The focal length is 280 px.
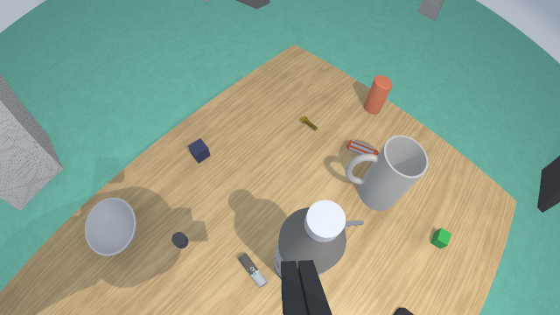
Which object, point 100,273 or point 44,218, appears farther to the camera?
point 44,218

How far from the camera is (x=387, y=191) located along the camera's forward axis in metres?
0.361

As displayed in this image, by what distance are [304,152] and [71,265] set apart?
436 mm

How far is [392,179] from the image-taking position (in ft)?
1.108

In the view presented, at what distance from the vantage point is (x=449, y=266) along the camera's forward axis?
36.8cm

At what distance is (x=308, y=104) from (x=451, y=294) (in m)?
0.424

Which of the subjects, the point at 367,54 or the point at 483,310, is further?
the point at 367,54

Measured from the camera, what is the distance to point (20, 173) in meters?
0.967

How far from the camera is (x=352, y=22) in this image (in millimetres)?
2032

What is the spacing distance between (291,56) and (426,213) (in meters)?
0.431

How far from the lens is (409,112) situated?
1.537 m

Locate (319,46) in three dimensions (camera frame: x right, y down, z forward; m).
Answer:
(0.275, -0.766, 1.807)

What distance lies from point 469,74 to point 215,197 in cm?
228.7

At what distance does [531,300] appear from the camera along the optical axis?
0.930 metres

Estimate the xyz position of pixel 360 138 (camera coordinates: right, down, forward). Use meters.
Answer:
(0.145, -0.034, 0.489)

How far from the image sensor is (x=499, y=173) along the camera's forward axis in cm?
134.6
